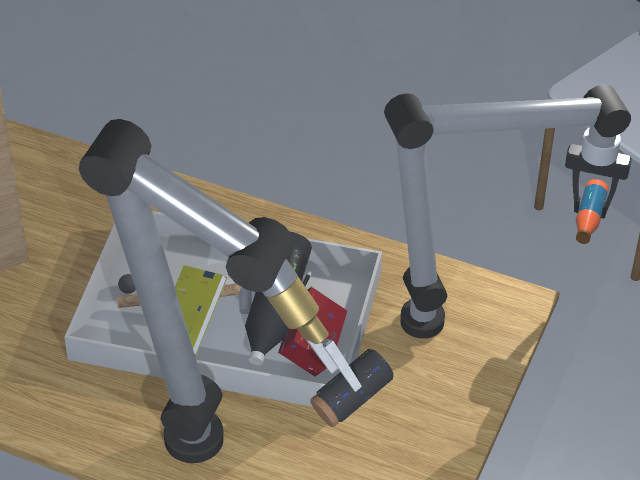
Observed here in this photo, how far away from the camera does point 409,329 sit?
147.74 inches

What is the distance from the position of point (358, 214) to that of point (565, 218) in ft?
2.02

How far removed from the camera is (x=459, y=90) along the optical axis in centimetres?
556.8

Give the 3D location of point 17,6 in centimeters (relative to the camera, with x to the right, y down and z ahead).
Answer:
(-101.6, -78.4, 583.9)

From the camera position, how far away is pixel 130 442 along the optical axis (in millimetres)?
3566

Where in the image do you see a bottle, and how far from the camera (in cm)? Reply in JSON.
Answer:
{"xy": [590, 209], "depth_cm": 367.4}

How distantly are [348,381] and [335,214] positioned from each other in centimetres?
201.3

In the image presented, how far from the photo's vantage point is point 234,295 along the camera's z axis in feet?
12.60

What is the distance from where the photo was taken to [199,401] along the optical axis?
11.294ft

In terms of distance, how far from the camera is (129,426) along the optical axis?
3.59 m

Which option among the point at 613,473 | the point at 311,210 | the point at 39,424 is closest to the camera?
the point at 39,424

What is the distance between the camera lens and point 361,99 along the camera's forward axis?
5535mm

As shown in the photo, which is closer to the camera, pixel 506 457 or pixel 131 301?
pixel 131 301

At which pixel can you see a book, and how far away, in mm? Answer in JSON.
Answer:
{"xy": [198, 300], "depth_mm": 3684}

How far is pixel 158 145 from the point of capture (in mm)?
5381

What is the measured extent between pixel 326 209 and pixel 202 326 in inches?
62.63

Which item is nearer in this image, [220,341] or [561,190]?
[220,341]

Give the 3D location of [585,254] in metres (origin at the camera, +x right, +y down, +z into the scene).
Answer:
(0.776, 0.042, 5.080)

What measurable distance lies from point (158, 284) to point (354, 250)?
2.424ft
